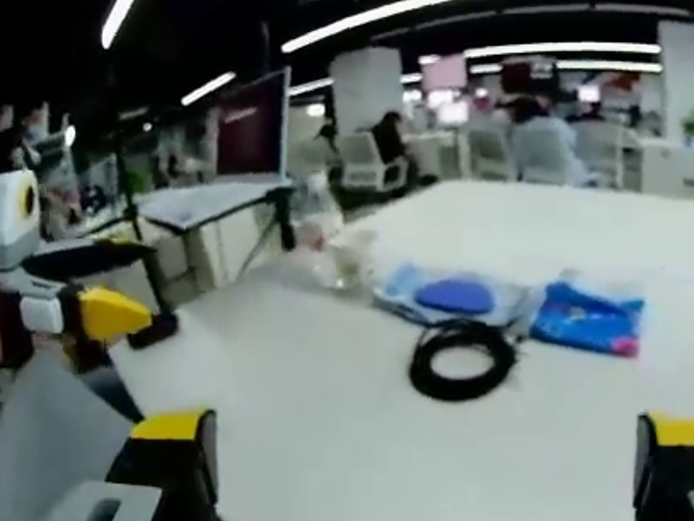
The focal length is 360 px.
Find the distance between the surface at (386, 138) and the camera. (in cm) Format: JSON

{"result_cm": 331.8}

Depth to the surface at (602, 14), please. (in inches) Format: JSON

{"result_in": 137.0}

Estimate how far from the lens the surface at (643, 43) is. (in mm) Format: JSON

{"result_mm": 3404}

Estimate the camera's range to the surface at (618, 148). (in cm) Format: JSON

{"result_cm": 228.4}

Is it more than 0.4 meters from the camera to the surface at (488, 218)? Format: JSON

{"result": true}

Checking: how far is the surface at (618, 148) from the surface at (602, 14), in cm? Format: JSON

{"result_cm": 341.6}

